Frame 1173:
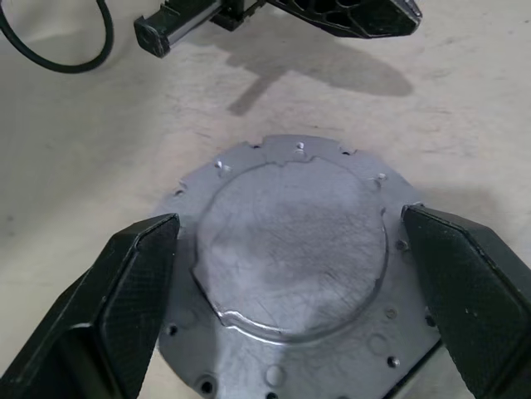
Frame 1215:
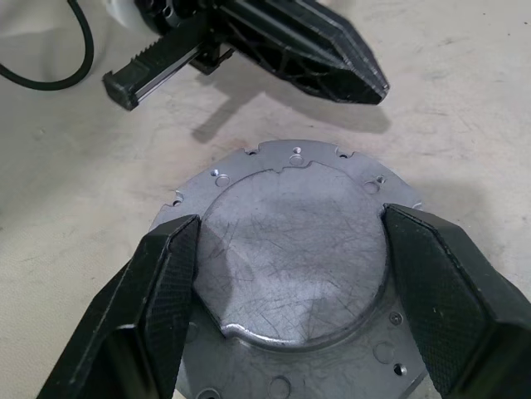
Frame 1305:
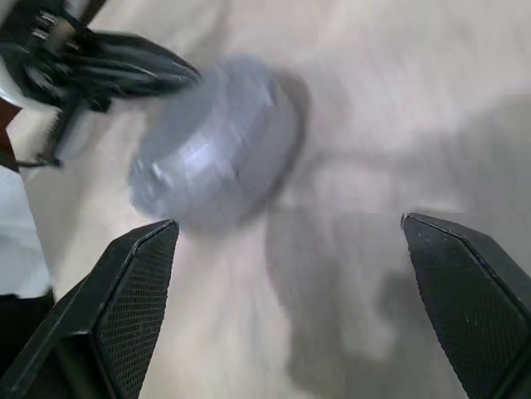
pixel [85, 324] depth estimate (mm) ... 57
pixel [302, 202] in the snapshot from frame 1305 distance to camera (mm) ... 143
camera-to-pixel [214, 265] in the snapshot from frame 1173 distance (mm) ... 95
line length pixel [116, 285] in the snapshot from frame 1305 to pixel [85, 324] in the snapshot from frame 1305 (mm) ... 10
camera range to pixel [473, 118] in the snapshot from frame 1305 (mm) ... 114
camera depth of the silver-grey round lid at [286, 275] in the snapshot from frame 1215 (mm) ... 94
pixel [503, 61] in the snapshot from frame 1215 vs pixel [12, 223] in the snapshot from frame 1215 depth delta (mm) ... 24
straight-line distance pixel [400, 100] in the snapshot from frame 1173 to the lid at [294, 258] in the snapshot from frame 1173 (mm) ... 105
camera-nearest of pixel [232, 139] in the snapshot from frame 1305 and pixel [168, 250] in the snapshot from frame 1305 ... pixel [168, 250] in the snapshot from frame 1305
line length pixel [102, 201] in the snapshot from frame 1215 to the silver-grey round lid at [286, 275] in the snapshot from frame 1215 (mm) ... 95
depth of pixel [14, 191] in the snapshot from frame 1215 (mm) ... 151
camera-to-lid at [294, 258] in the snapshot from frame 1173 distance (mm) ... 96
